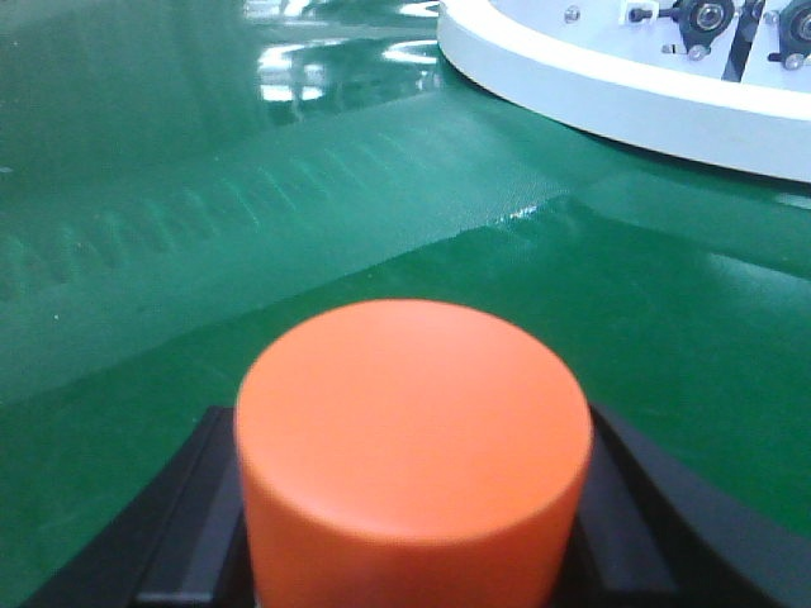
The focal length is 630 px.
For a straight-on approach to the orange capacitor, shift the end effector 0 cm to the right and 3 cm up.
